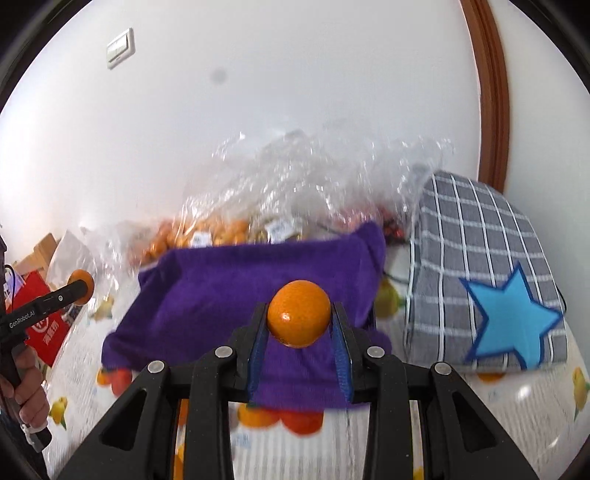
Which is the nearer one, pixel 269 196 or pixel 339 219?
pixel 339 219

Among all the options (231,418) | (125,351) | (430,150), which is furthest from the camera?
(430,150)

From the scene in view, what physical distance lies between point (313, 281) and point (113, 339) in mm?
296

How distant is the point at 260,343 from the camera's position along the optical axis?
0.089 metres

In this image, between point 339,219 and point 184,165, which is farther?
point 184,165

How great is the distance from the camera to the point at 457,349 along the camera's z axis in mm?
166

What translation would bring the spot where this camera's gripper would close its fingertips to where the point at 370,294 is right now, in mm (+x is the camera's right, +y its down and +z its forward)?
(74, 10, 101)

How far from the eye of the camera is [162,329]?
0.267 meters

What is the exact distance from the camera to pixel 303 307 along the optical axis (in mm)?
106

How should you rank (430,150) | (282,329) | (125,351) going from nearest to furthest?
(282,329), (125,351), (430,150)

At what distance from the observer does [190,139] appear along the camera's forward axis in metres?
0.395

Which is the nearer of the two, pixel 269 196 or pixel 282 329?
pixel 282 329

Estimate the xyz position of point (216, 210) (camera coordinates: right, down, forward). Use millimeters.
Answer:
(-161, -80, 417)

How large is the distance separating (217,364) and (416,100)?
50.9 cm

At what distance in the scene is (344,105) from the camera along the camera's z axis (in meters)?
0.360

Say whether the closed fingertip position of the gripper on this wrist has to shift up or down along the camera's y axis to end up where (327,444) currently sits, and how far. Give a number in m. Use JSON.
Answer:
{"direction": "down", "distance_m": 0.131}

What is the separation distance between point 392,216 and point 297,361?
9.09 inches

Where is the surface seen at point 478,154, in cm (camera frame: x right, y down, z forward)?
(43.1, -23.3, 38.3)

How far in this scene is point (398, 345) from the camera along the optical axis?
0.692 feet

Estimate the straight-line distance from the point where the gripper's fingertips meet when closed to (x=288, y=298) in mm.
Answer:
24

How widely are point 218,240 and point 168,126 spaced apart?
283 millimetres

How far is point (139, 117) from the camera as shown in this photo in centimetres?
35.0

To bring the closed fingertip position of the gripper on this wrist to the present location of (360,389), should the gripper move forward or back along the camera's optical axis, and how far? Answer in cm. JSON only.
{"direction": "back", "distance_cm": 6.6}

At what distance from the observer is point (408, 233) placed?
29.4 centimetres

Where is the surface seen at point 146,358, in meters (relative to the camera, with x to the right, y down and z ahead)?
(-0.175, 0.123, 0.195)

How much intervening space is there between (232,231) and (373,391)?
0.369m

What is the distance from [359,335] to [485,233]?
299 mm
